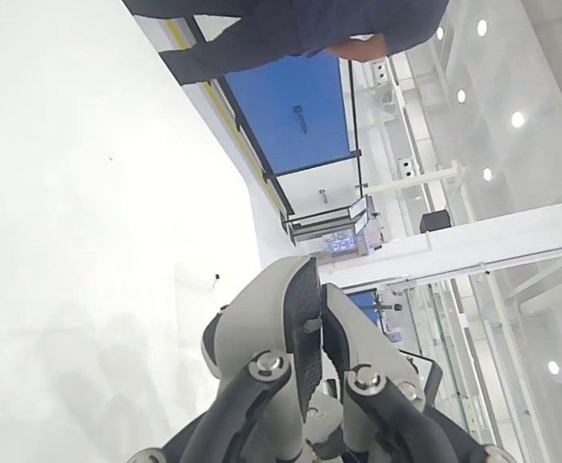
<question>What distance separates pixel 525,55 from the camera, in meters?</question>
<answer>It's roughly 3.725 m from the lens.</answer>
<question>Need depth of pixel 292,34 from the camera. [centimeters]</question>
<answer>Looks like 131.5 cm.</answer>
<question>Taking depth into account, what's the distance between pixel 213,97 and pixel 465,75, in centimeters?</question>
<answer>Estimated: 381.5 cm.</answer>
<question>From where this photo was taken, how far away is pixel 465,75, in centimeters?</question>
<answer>487.9 cm.</answer>
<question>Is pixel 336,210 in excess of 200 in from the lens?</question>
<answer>Nope</answer>
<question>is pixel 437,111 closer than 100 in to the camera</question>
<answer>Nope</answer>
